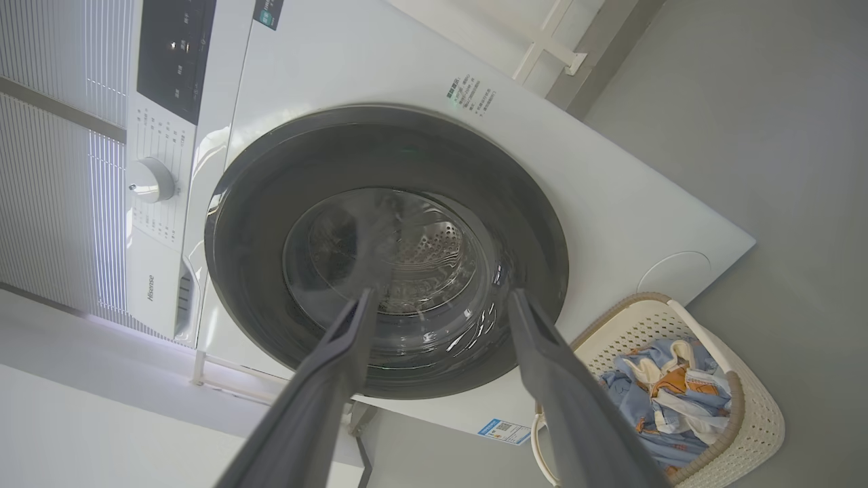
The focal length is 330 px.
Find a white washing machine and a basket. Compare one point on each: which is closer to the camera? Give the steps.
White washing machine: pixel (342, 150), depth ≈ 33.7 cm
Basket: pixel (649, 317), depth ≈ 46.6 cm
Comparison: 33.7 < 46.6
Closer: white washing machine
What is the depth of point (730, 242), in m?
0.435
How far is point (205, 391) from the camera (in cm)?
154.6
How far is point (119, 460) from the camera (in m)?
1.264
